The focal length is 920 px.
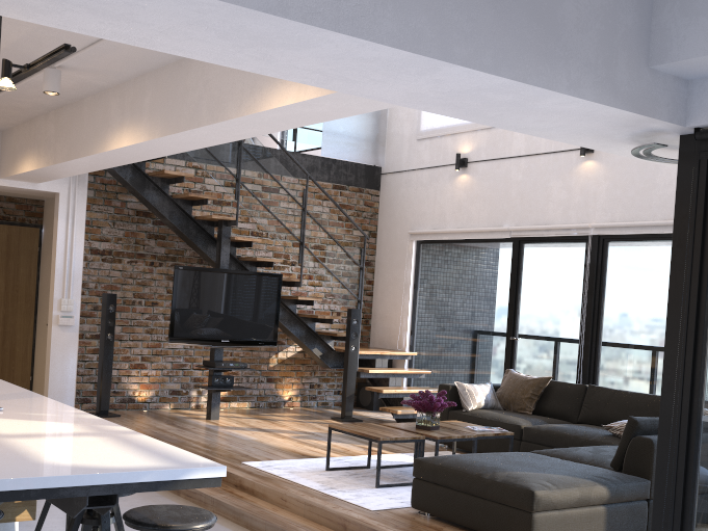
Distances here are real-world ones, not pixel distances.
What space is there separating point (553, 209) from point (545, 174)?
1.25 ft

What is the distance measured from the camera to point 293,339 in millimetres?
10164

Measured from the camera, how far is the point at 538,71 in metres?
3.21

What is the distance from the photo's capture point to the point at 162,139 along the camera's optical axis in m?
5.86

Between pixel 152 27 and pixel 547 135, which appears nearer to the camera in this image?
pixel 152 27

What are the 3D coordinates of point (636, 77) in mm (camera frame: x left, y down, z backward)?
(-1059, -702, -3528)

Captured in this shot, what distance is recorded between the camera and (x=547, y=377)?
8313 mm

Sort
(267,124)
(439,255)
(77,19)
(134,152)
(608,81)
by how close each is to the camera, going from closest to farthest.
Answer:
1. (77,19)
2. (608,81)
3. (267,124)
4. (134,152)
5. (439,255)

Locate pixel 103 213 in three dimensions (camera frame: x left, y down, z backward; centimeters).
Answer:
(253, -52, -931)

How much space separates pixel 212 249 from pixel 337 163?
2214 millimetres

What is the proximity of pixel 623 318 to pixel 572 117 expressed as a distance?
514 cm

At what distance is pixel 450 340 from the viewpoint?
1025cm

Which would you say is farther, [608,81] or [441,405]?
[441,405]

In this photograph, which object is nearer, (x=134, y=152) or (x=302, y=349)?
(x=134, y=152)

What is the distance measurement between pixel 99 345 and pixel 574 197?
16.2ft

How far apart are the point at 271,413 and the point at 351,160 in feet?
10.4

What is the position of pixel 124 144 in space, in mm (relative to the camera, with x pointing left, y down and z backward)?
(1552, -812, -6255)

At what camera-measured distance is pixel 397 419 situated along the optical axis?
32.8 feet

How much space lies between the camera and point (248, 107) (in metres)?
4.89

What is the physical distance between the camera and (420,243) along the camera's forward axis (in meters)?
10.8

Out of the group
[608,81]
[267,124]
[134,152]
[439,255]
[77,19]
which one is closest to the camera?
[77,19]

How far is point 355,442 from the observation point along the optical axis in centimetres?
833

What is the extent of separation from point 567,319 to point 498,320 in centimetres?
91
